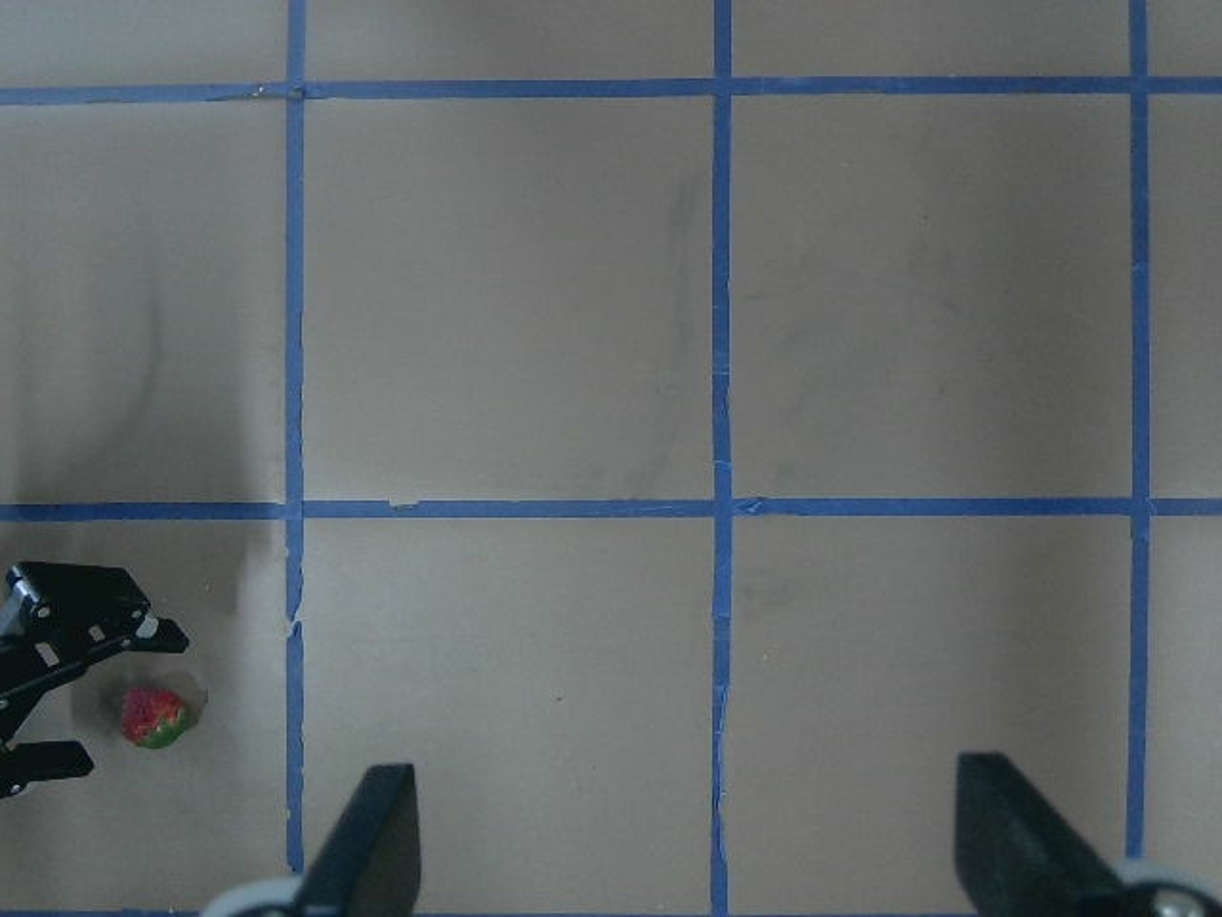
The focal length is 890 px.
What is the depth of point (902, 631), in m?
0.502
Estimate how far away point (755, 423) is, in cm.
50.1
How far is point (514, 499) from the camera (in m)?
0.502
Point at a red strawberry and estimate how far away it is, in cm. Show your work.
Location: (155, 711)
Edges: (156, 688), (156, 747)
Span in pixels = 747 - 688 = 59 px
Real span: about 3.2 cm
Depth = focal length * real span / span in pixels = 890 * 3.2 / 59 = 48.3 cm
